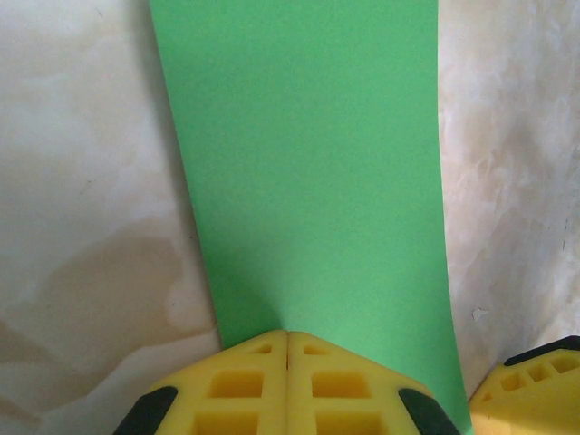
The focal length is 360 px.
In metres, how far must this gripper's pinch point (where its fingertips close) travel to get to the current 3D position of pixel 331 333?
0.018

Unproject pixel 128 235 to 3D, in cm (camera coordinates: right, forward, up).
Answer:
(-3.0, 6.9, -0.3)

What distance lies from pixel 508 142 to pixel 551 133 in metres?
0.055

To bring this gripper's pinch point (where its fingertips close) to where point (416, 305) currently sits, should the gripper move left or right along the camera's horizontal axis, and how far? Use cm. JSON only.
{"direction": "right", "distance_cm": 4.8}

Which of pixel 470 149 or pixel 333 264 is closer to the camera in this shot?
pixel 333 264

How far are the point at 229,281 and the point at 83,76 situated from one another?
0.050 metres

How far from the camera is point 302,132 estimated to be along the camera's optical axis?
91 mm

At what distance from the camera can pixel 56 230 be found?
62 millimetres

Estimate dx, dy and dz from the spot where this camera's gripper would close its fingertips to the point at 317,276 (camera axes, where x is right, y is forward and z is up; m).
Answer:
(0.009, 0.006, 0.019)

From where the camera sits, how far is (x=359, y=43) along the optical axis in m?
0.100

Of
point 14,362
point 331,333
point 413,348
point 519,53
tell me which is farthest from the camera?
point 519,53

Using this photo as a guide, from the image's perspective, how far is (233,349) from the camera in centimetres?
8.0

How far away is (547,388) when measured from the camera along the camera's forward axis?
0.507ft

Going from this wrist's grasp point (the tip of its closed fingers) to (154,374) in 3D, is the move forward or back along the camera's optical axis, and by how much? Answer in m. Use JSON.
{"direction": "back", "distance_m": 0.018}

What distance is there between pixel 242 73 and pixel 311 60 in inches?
0.84

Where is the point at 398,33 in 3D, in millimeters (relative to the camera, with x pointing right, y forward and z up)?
(35, 109, 58)

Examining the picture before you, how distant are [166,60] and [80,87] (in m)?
0.017

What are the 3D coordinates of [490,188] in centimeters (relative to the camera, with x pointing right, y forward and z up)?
(9.3, 15.9, 1.5)

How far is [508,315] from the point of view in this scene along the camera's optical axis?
0.612 ft

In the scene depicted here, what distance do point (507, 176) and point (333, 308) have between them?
11.9cm

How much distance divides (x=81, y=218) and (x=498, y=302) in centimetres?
18.8

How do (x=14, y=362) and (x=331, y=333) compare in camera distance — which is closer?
(x=14, y=362)

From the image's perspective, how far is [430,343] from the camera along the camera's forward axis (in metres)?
0.141

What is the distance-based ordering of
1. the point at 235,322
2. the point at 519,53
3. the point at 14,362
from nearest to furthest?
the point at 14,362, the point at 235,322, the point at 519,53

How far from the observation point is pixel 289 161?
0.089 m

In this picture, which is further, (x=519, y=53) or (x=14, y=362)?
(x=519, y=53)

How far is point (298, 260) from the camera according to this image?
9.5cm
